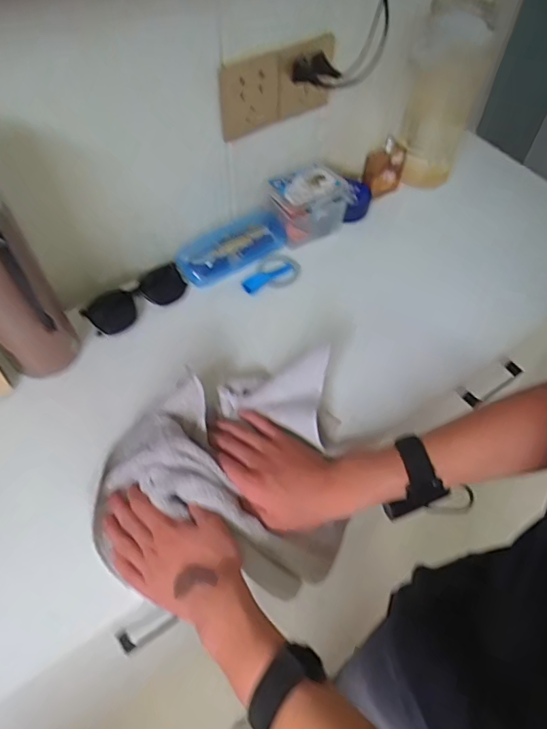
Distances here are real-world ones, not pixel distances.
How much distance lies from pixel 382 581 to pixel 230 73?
1187mm

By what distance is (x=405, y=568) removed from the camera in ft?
4.095

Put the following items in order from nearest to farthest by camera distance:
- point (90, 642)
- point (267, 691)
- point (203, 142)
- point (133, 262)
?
point (267, 691)
point (90, 642)
point (203, 142)
point (133, 262)

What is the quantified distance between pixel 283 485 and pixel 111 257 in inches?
16.51

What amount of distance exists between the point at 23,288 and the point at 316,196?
1.304 ft

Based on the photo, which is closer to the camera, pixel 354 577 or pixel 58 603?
pixel 58 603

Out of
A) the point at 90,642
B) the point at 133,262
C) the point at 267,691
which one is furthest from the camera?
the point at 133,262

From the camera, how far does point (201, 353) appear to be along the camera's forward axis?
671 mm

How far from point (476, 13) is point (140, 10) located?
0.412 m

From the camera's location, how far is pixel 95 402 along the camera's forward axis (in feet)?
2.010

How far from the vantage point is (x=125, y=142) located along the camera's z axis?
61.1 centimetres

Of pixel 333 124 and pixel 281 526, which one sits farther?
pixel 333 124

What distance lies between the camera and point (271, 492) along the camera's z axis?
47.7 centimetres

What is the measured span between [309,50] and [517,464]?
1.846ft

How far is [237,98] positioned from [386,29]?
0.665ft

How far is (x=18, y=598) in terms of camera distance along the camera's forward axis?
1.806 feet

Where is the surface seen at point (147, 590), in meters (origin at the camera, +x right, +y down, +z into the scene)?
(-0.117, 0.212, 0.455)

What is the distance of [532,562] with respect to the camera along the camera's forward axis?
393 mm

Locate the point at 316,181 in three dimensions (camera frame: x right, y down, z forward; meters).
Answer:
(0.061, -0.264, 0.700)

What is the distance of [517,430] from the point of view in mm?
457

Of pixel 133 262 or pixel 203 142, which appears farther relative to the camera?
pixel 133 262

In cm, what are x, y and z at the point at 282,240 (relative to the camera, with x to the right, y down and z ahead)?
(1.3, -18.4, 71.9)

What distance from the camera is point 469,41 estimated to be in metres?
0.660
